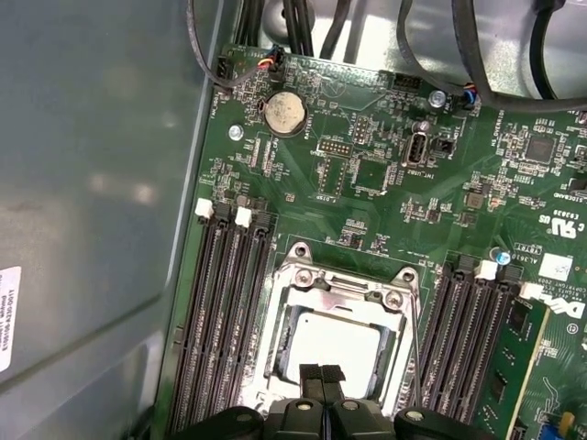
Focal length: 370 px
[INFO] depth of the silver cpu cover at (331, 316) (centimeters): 18.3
[INFO] the chip at (541, 147) width (real) (centimeters): 1.1
